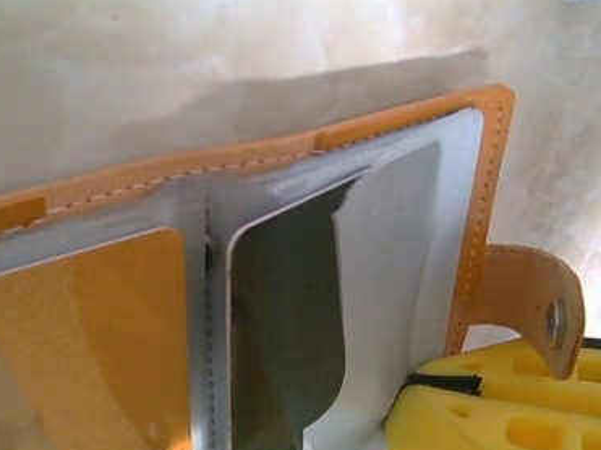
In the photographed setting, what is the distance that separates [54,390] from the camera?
2.88 inches

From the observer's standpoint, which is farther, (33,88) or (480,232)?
(480,232)

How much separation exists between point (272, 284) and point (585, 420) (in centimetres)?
7.3

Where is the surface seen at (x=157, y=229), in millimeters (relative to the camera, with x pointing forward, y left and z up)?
(77, 18, -1)

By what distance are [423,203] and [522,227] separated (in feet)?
0.24

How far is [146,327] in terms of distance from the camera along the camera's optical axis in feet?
0.26

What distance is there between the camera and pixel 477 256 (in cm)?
14.4

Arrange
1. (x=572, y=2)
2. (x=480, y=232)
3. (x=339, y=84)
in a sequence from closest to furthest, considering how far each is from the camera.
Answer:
(x=339, y=84) < (x=480, y=232) < (x=572, y=2)

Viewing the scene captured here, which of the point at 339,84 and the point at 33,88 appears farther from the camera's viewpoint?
the point at 339,84

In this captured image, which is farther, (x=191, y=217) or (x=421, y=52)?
(x=421, y=52)

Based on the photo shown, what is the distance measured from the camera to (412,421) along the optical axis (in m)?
0.13

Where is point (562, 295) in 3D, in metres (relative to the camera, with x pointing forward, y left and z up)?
(0.133, -0.053, -0.014)

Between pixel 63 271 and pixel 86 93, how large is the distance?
0.02 metres

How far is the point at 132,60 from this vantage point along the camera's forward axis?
8.1cm

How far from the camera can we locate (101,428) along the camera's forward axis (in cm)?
7.9

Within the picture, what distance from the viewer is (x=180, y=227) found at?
83mm

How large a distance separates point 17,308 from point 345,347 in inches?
2.36

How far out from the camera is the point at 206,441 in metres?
0.09

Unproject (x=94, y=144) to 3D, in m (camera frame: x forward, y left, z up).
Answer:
(0.080, 0.026, 0.010)

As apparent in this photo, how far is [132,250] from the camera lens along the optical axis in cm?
7.5

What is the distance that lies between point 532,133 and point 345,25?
8.0cm

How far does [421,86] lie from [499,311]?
0.06 meters

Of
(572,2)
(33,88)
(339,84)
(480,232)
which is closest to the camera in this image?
(33,88)
